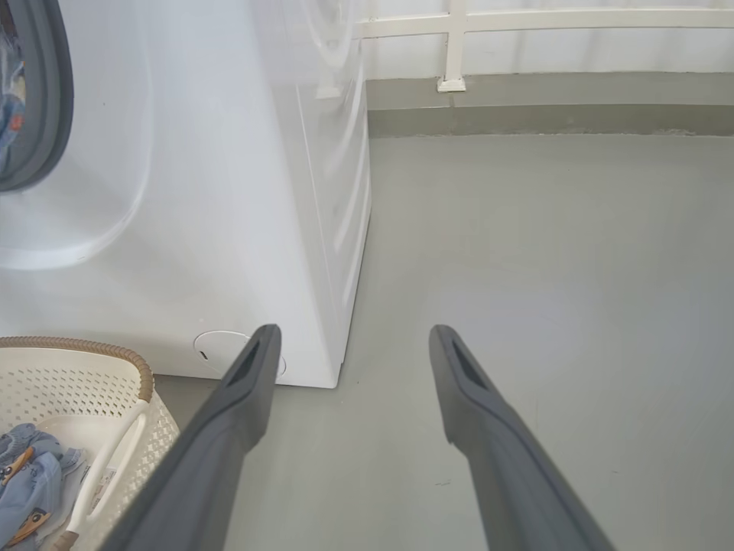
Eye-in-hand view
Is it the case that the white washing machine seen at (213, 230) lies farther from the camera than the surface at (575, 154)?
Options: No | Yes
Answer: No
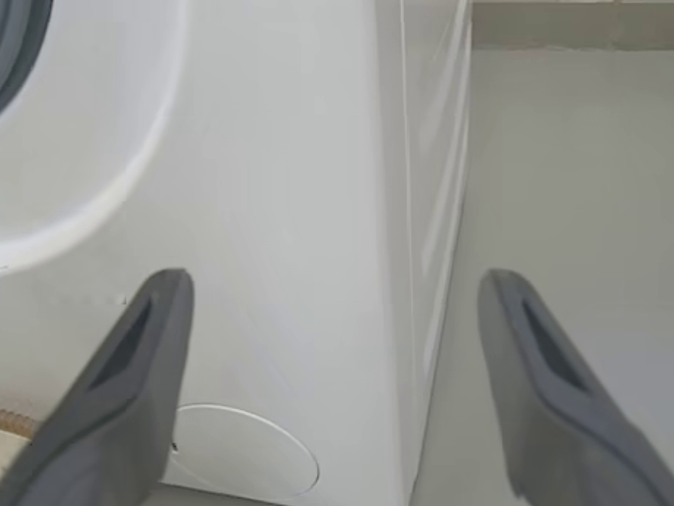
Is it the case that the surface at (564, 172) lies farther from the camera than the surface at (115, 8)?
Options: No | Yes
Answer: Yes
